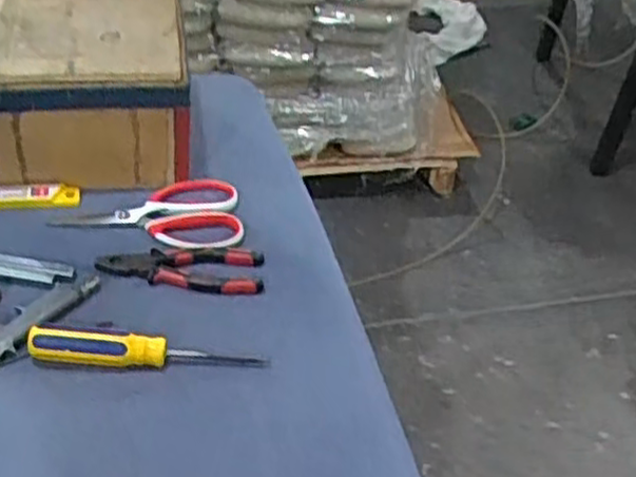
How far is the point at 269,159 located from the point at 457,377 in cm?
88.4

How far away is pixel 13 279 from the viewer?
70.8 cm

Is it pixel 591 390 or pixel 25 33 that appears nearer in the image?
pixel 25 33

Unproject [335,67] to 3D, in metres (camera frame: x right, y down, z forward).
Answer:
(0.039, -0.381, 1.781)

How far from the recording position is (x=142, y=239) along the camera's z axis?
0.76 metres

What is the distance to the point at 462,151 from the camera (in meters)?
2.02

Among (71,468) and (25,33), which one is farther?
(25,33)

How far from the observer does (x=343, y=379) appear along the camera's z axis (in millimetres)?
690

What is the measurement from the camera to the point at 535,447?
1539mm

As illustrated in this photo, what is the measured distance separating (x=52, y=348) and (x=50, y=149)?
0.737 feet

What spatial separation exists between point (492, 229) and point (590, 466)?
0.62 m

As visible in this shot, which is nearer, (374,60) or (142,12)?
(142,12)

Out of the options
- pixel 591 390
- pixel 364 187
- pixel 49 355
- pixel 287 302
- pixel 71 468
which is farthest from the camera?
pixel 364 187

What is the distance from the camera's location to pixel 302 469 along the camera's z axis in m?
0.61

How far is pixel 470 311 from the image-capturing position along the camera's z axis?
1.79 m

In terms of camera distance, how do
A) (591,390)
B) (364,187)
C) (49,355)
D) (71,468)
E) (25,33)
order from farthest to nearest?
(364,187) > (591,390) > (25,33) > (49,355) > (71,468)

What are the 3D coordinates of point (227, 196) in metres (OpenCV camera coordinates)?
(-0.094, -0.043, 0.812)

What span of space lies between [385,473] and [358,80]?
1.29 metres

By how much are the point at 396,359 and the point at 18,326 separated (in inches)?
42.37

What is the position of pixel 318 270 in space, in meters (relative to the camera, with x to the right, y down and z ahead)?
(0.000, 0.031, 0.761)

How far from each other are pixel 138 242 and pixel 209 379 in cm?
17.9

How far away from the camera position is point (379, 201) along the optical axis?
201.1 cm

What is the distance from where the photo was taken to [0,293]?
69.8 centimetres
